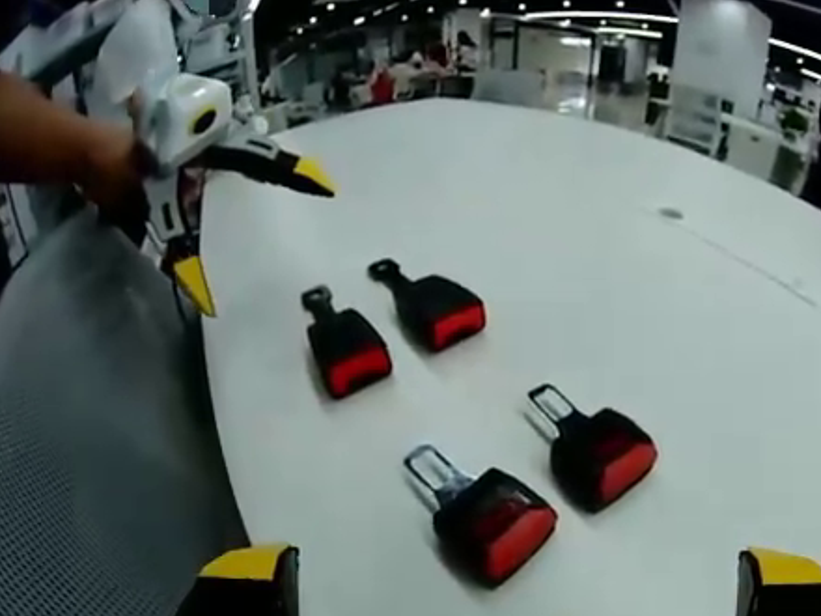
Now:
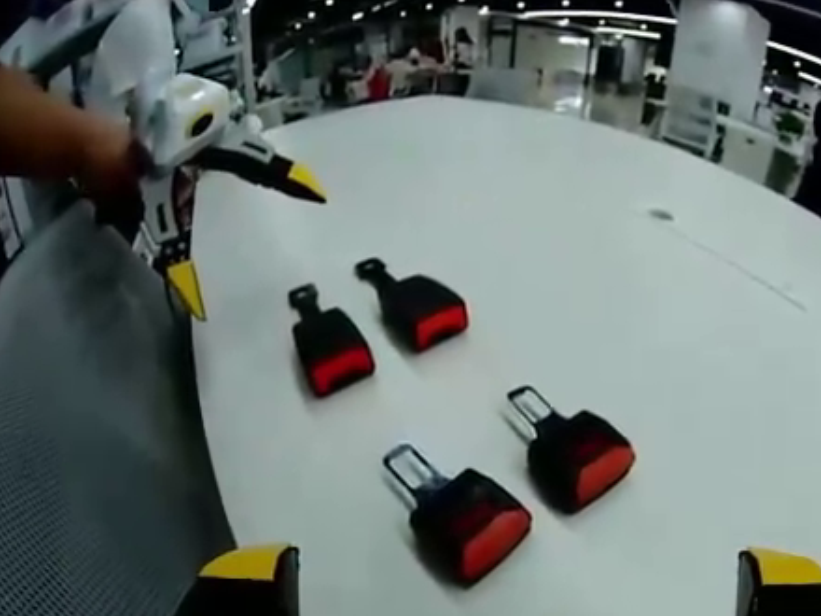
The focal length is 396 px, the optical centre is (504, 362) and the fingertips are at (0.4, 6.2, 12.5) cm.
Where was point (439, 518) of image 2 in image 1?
[462, 519]
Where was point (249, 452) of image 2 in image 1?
[264, 455]
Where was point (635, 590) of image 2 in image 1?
[659, 588]
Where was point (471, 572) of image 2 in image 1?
[496, 573]
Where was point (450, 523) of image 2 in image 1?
[474, 524]
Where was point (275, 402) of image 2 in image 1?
[291, 403]
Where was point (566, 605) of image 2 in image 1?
[591, 605]
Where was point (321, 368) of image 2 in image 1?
[338, 369]
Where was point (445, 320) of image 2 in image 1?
[462, 320]
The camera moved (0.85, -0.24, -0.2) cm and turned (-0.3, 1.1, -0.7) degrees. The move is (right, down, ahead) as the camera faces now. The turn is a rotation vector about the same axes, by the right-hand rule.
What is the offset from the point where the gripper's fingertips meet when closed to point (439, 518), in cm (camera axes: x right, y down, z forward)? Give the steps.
Match in image 1: (462, 519)
Lens distortion: too large to triangulate
Estimated depth ≈ 19.0 cm
Right of the camera ≈ -3.4 cm
Down from the camera ≈ 8.0 cm
From the fingertips = (right, down, depth) − fingertips = (-3.4, 8.0, 19.0) − (0.4, 6.2, 12.5) = (-3.8, 1.8, 6.5) cm
Would the fingertips close on that exact spot? no
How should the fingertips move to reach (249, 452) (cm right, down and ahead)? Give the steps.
Match in image 1: (264, 455)
Lens distortion: too large to triangulate
Estimated depth ≈ 23.4 cm
Right of the camera ≈ -18.2 cm
Down from the camera ≈ 6.4 cm
From the fingertips = (right, down, depth) − fingertips = (-18.2, 6.4, 23.4) − (0.4, 6.2, 12.5) = (-18.6, 0.2, 10.9) cm
Would the fingertips close on that exact spot? no
